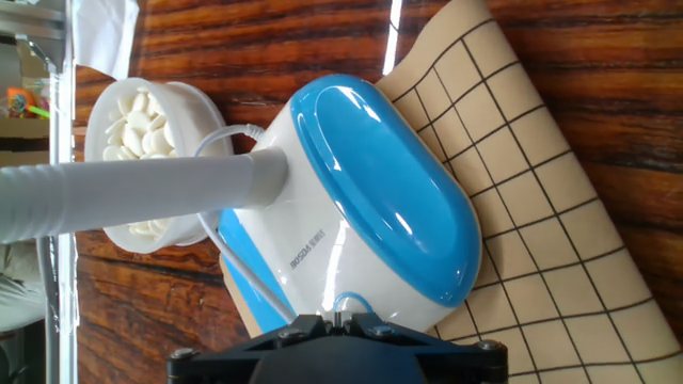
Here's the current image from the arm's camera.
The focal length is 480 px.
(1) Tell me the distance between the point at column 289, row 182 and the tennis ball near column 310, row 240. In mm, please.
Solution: I don't see the tennis ball anywhere in the frame.
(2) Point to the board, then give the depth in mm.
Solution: column 533, row 192, 218 mm
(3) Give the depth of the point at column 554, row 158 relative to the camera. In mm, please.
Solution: 209 mm
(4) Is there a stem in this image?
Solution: Yes
